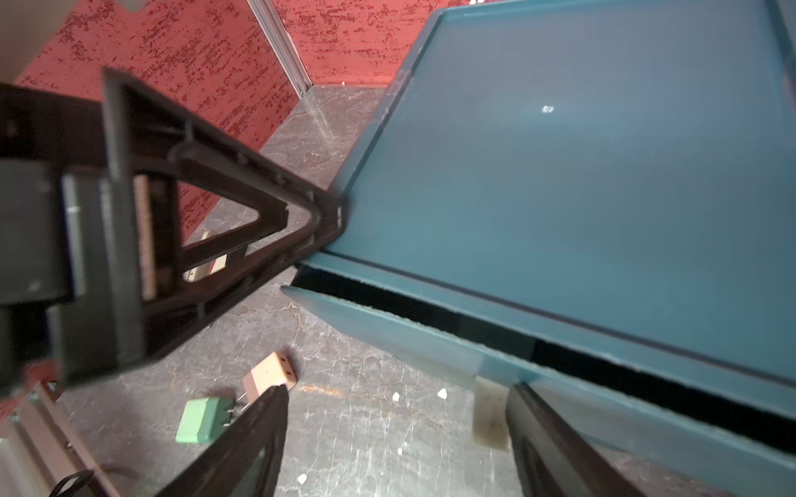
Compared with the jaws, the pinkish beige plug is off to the left.
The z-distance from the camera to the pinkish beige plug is thirty-one centimetres.
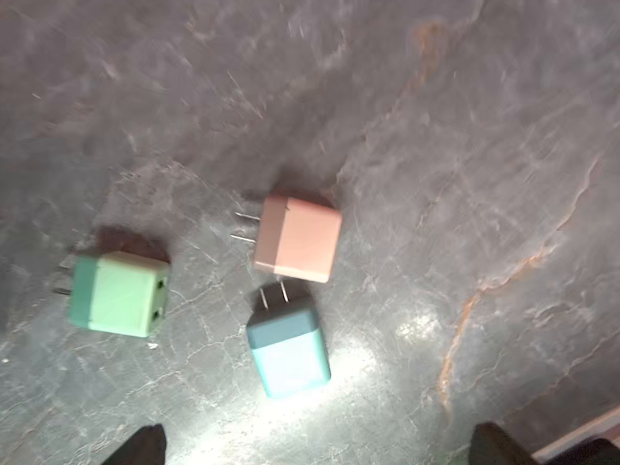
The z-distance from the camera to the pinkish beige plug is twenty centimetres.
